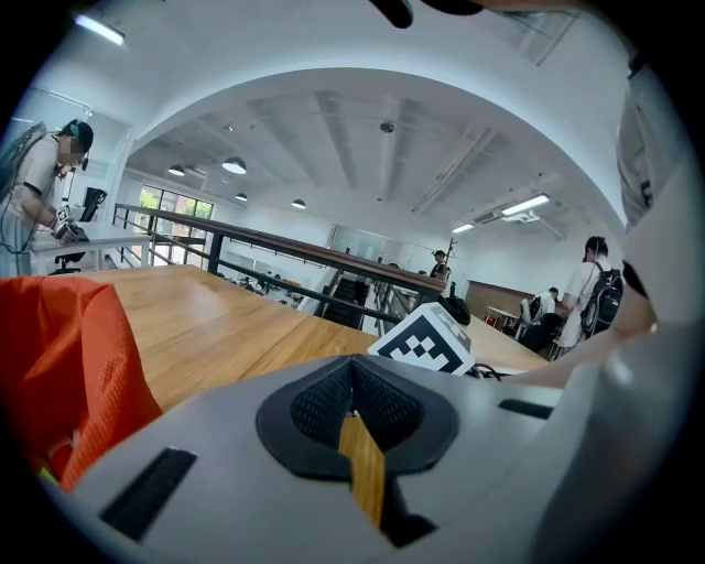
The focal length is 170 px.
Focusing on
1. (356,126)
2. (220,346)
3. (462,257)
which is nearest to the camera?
(220,346)

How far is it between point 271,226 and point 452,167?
18.713 ft

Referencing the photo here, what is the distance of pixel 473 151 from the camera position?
203.7cm

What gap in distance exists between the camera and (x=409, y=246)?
5.59 metres

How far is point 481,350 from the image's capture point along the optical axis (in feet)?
2.14

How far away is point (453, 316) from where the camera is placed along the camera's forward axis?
3.581 ft

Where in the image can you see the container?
(66, 364)

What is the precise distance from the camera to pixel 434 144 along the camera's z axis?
254.2 cm

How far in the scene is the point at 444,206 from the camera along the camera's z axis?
470.9cm

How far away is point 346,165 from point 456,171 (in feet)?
9.39

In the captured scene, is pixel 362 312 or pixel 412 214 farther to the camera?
pixel 412 214

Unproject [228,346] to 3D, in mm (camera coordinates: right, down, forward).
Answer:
(-253, 149, 287)

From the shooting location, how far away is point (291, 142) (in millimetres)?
3461

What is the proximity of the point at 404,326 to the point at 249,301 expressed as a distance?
0.56 meters

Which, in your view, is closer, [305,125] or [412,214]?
[305,125]

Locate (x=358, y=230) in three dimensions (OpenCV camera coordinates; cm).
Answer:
(30.2, -153.2, 558.2)

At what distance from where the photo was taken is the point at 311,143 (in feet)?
11.32

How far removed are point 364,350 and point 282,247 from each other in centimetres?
61.0
